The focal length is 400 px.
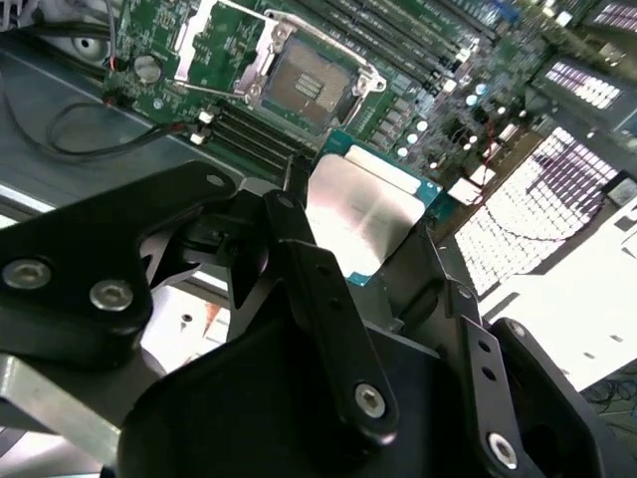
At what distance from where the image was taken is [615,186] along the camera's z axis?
0.198m

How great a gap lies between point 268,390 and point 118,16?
0.313 m

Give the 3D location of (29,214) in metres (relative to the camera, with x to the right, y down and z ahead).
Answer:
(-0.146, -0.011, 0.198)

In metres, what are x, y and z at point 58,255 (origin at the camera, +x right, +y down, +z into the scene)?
(-0.046, 0.003, 0.069)

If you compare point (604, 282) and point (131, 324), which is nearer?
point (131, 324)

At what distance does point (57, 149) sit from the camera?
0.242 m

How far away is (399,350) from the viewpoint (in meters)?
0.089

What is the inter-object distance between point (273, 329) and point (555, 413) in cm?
7.1

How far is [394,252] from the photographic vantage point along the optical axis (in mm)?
152

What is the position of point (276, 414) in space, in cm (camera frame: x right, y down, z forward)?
(-0.7, 2.9, 6.3)

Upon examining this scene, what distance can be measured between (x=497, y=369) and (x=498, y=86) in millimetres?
272

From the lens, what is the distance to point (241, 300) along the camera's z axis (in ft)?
0.361

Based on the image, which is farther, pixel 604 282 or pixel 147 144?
pixel 604 282

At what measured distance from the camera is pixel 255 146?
328 millimetres

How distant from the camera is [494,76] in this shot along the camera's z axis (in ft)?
0.963

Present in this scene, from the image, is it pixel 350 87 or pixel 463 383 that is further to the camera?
pixel 350 87

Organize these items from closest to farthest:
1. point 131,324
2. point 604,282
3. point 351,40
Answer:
point 131,324, point 351,40, point 604,282

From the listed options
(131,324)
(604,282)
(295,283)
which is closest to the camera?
(131,324)

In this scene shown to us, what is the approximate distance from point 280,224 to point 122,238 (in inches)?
1.53

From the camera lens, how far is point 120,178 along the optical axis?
25.8cm

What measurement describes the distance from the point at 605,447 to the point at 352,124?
0.893ft

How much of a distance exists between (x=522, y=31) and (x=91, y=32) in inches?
12.45

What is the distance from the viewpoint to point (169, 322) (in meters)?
0.443
